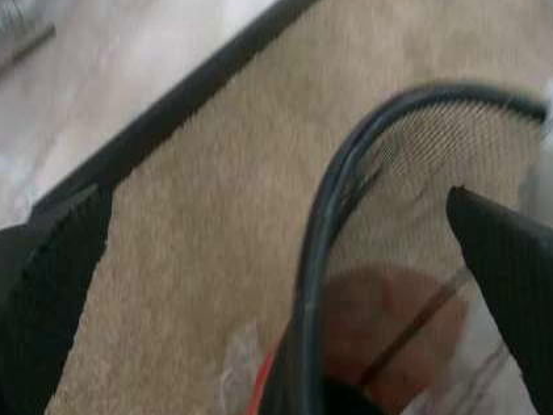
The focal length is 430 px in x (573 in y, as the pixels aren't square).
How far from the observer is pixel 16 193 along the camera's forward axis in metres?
0.18

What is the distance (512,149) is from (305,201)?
28.4 centimetres

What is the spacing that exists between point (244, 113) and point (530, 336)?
440 millimetres

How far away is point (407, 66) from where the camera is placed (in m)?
0.67

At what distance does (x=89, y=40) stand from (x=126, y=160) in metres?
0.22

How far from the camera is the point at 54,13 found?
170 millimetres

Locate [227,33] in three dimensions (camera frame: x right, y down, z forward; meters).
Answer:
(-0.052, -0.141, 0.455)

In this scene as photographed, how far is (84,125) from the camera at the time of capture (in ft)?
1.05

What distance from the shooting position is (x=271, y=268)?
0.45 meters

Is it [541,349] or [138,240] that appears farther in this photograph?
[138,240]

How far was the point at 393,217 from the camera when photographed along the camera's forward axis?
0.794ft

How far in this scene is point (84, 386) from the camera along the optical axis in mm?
334

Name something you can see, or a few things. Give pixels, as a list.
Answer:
- trash bin (378, 262)

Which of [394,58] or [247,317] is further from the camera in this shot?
[394,58]

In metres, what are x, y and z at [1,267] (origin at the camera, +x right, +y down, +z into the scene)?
(-0.054, 0.009, 0.080)

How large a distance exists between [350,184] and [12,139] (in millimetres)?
141

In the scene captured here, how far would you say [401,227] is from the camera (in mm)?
251

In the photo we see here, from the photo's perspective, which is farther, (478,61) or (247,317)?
(478,61)
